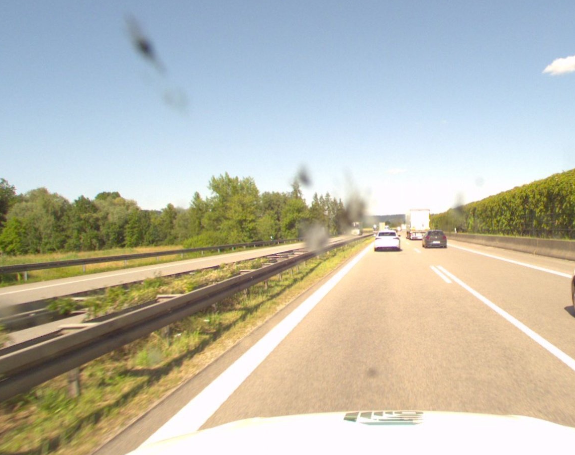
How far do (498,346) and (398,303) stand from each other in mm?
3742

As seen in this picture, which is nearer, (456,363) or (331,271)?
(456,363)

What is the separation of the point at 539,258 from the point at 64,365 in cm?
2190

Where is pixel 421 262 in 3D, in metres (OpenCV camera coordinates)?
(5.98, 1.51, 20.67)

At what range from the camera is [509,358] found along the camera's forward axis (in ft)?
17.0

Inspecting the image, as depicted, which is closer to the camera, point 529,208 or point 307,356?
point 307,356

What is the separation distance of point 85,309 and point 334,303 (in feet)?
14.9

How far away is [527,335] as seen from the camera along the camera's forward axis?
6.13 metres

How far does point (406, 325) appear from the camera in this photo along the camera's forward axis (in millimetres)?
7265

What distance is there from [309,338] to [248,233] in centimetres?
5485

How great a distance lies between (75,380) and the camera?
5.00 metres

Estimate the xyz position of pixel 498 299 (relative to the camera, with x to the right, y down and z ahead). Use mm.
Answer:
(4372, 1458, 9398)

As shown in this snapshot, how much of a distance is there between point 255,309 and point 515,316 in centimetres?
467

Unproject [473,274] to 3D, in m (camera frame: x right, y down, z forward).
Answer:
(6.00, 1.47, 14.73)

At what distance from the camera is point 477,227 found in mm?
53048

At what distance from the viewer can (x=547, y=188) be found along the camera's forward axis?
27884 mm

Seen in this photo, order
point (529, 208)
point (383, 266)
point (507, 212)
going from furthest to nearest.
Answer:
point (507, 212), point (529, 208), point (383, 266)

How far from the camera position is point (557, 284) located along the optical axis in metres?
11.5

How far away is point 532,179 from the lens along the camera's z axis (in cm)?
3206

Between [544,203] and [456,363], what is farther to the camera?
[544,203]

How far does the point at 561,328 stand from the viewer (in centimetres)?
643

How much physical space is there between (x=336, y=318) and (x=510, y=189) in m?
35.0

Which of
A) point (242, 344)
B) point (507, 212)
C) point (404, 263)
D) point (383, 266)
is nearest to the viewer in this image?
point (242, 344)
